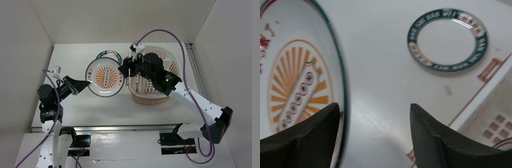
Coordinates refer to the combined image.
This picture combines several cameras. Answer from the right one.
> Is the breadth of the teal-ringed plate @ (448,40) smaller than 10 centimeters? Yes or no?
No.
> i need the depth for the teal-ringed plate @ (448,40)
21.1 inches.
